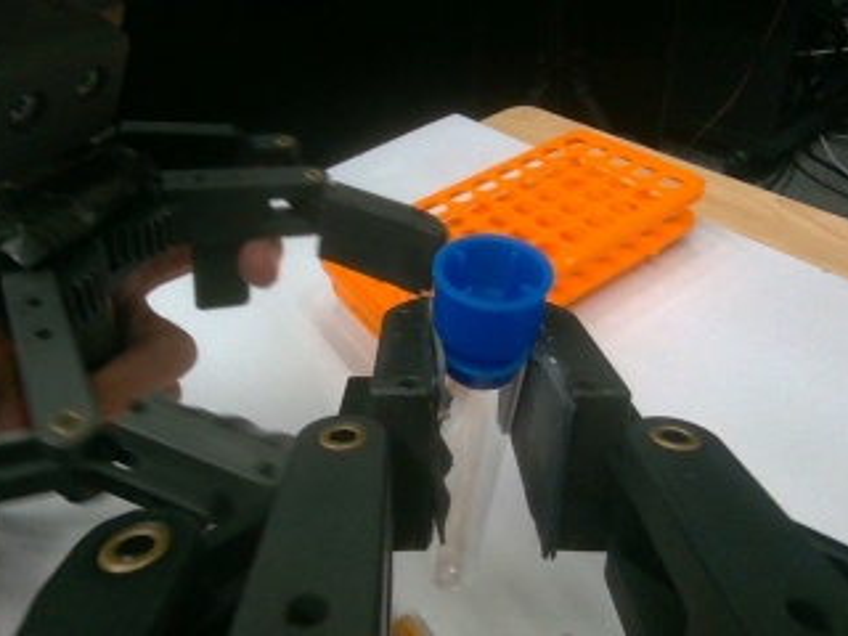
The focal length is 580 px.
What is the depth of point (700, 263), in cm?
39.2
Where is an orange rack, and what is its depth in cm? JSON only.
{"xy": [589, 197], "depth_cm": 39.2}
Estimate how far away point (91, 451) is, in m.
0.104
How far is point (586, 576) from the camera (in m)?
0.251
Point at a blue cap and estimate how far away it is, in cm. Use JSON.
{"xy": [494, 276], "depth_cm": 9.1}
